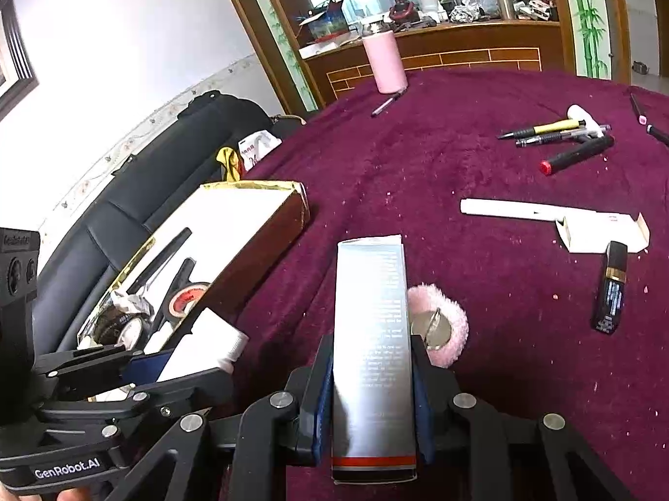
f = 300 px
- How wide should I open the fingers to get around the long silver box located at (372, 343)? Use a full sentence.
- The real width of the long silver box located at (372, 343) is roughly 2.7 centimetres.
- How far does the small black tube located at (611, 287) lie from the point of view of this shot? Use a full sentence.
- The small black tube located at (611, 287) sits 14.9 centimetres from the camera.
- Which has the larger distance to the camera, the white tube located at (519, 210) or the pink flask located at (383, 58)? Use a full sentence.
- Checking the white tube located at (519, 210) against the pink flask located at (383, 58), the farther from the camera turns out to be the pink flask.
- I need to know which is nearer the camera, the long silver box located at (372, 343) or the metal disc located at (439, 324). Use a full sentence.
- For the long silver box located at (372, 343) versus the metal disc located at (439, 324), closer to the camera is the long silver box.
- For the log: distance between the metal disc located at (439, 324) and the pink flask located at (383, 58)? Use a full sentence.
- A string stretched from the metal disc located at (439, 324) to the pink flask located at (383, 58) would measure 57.4 centimetres.
